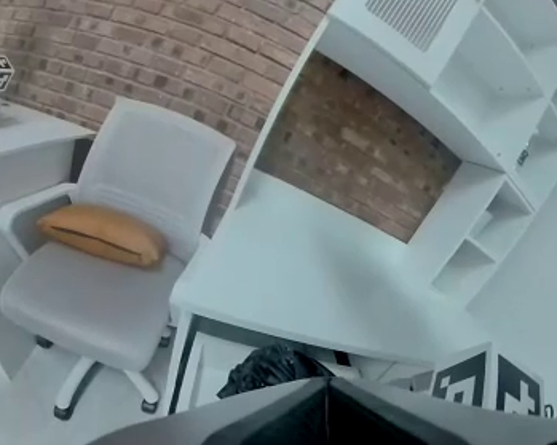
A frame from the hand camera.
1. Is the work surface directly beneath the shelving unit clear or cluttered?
Clear
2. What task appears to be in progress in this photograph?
No specific task can be determined from this view, as no object is visibly being handled.
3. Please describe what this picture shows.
The picture shows a tilted view of a white desk with attached shelving beside a grey office chair holding an orange cushion, with a brick-patterned wall behind them.
4. Is the white desk near column 294, row 283 more in the foreground than the spot at column 493, row 319? (yes/no)
Yes.
